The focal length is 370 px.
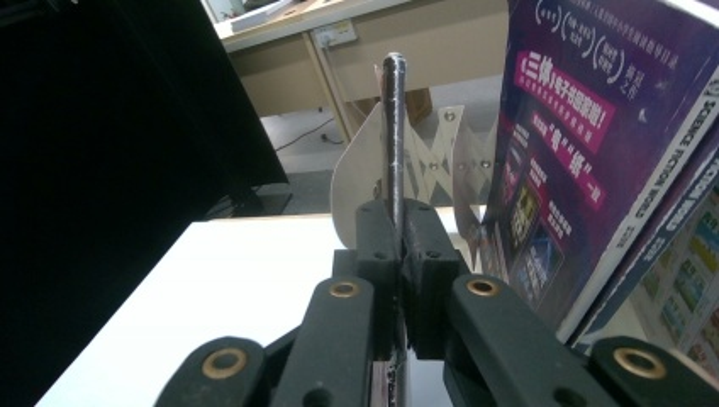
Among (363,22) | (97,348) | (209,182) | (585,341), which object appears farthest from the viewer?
(209,182)

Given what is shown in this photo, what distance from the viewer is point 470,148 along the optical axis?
33.6cm

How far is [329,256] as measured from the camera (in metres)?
0.461

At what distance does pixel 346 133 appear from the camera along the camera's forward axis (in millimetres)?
1851

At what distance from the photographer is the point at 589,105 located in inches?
6.78

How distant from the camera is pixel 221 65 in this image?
4.348 ft

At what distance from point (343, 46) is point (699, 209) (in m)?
1.531

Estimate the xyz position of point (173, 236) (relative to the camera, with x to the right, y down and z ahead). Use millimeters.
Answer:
(-776, 136, 1538)

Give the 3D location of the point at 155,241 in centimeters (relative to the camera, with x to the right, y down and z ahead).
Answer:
(-80.6, 14.8, 144.9)

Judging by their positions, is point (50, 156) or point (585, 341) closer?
point (585, 341)

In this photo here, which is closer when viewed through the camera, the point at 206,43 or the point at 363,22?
the point at 206,43

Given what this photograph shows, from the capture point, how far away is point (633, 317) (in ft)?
0.957

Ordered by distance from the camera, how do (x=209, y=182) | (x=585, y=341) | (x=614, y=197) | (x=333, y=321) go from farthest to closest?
(x=209, y=182) > (x=585, y=341) > (x=614, y=197) > (x=333, y=321)

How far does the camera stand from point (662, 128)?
0.121m

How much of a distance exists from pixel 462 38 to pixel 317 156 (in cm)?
100.6

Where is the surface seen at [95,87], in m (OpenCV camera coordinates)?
(-0.890, -0.395, 1.236)

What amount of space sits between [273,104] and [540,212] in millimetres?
1790

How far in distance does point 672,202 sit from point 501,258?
0.186m

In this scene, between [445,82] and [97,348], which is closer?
[97,348]

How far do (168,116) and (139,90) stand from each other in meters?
0.146

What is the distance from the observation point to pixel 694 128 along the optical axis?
0.364 ft

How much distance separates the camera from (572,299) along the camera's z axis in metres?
0.178

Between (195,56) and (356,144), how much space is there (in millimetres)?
1281
